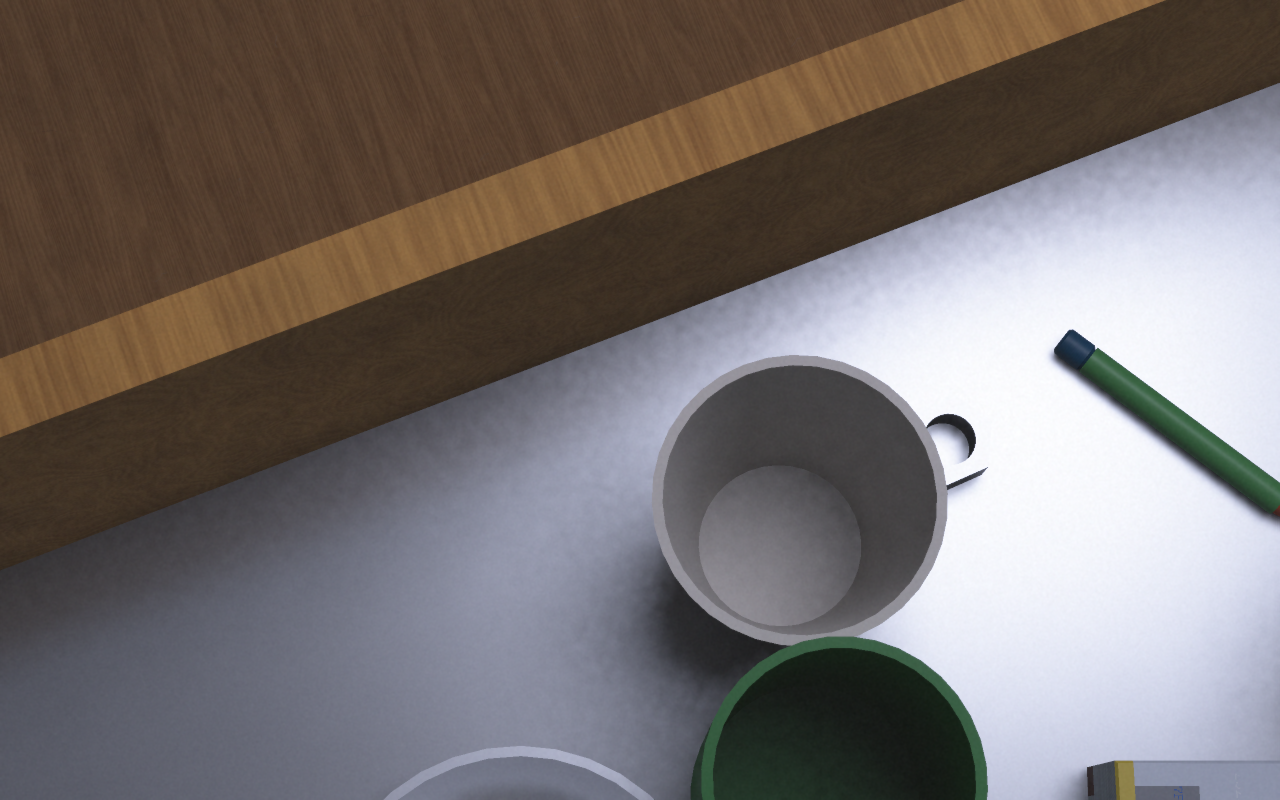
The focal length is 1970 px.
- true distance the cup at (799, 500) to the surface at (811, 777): 86 mm
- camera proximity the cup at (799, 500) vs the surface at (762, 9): the cup at (799, 500)
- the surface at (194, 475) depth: 606 mm
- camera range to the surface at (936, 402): 622 mm
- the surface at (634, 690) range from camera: 614 mm
